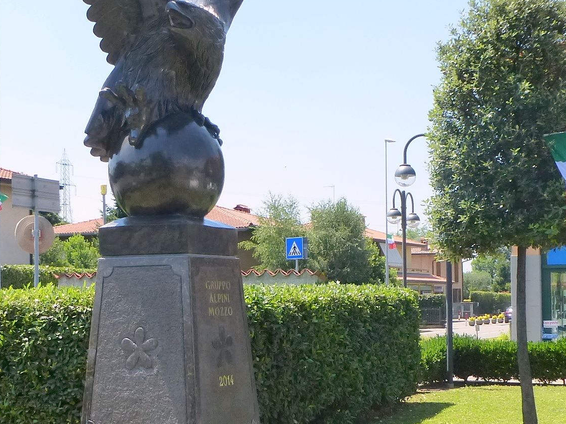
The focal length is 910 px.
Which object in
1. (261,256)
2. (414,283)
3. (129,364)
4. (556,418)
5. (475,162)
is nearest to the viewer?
(129,364)

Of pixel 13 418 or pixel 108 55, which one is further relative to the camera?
pixel 13 418

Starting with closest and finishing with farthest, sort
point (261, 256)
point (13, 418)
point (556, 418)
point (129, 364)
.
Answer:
1. point (129, 364)
2. point (13, 418)
3. point (556, 418)
4. point (261, 256)

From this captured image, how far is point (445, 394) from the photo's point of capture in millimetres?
17254

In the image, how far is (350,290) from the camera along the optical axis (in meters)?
14.3

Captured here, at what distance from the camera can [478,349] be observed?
18.9 meters

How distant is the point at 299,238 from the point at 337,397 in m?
9.73

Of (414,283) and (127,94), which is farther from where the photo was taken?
(414,283)

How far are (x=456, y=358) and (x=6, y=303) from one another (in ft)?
38.4

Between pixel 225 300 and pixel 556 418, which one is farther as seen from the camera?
pixel 556 418

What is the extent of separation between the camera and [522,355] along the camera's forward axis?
1112 cm

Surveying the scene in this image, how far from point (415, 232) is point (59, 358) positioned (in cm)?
1703

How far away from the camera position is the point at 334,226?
1874 inches

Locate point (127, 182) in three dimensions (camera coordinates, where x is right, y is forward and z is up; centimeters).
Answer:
(-103, 598, 20)

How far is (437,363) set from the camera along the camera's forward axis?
19.0 metres

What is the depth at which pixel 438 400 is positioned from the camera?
16.2 m

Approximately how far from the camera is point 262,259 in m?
48.9

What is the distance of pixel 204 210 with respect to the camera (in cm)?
617

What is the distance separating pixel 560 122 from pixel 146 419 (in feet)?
23.0

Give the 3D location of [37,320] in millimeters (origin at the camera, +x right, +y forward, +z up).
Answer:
(-2567, 9376, -1137)

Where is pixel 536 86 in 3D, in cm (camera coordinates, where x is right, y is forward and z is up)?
(294, 1102, 145)

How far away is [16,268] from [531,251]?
50.8ft

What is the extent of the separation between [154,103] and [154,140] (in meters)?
0.25
